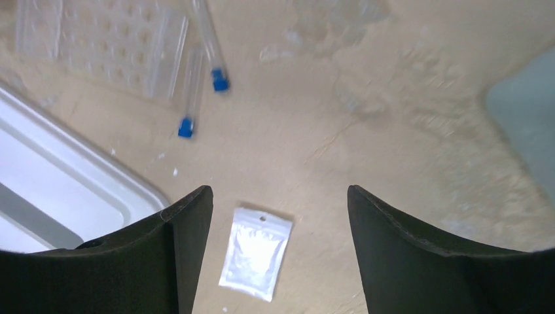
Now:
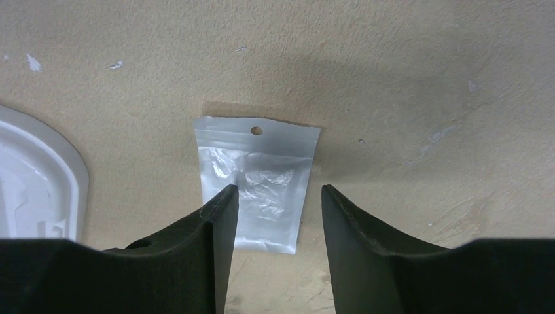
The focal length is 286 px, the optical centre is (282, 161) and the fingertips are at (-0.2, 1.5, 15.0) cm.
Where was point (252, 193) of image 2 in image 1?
[253, 254]
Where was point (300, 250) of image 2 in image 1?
[274, 301]
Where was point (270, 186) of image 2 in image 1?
[263, 251]
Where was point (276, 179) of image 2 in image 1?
[268, 247]
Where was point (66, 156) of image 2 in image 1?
[165, 205]
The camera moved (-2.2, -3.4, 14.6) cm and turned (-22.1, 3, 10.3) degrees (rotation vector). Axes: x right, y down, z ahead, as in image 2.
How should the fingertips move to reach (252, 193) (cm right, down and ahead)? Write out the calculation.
Same point in image 1: (253, 254)
Lens distortion: small
Corrected for the turn = (253, 254) rotated by (22.1, -3, -10.3) degrees = (246, 146)
Parallax in y = 146 - 193 = -47 px
Pixels from centre = 146 - 161 = -15 px
Depth = (focal length * move down - pixels from centre * move ahead) / parallax = (286 * (-3.4) - (-15) * 14.6) / (-47) = (-972.4 - (-219)) / (-47) = -753.4 / (-47) = 16.0 cm
Right of the camera = (x - centre x) * depth / focal length = (252 - 282) * 16.0 / 286 = -1.7 cm
Down from the camera = (y - centre y) * depth / focal length = (193 - 161) * 16.0 / 286 = 1.8 cm
From the fingertips = (right, down, depth) - fingertips = (-1.7, 1.8, 16.0) - (-0.2, 1.5, 15.0) = (-1.5, 0.3, 1.0) cm
Is that point where the fingertips would close? yes
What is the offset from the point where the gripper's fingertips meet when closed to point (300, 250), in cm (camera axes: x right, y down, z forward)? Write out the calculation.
Same point in image 1: (274, 301)
Lens distortion: small
Corrected for the turn = (274, 301) rotated by (22.1, -3, -10.3) degrees = (274, 182)
Parallax in y = 182 - 250 = -68 px
Pixels from centre = 182 - 161 = 21 px
Depth = (focal length * move down - pixels from centre * move ahead) / parallax = (286 * (-3.4) - 21 * 14.6) / (-68) = (-972.4 - 306.6) / (-68) = -1279 / (-68) = 18.8 cm
Right of the camera = (x - centre x) * depth / focal length = (300 - 282) * 18.8 / 286 = 1.2 cm
Down from the camera = (y - centre y) * depth / focal length = (250 - 161) * 18.8 / 286 = 5.9 cm
From the fingertips = (right, down, depth) - fingertips = (1.2, 5.9, 18.8) - (-0.2, 1.5, 15.0) = (1.4, 4.4, 3.8) cm
Is that point where the fingertips would close? no
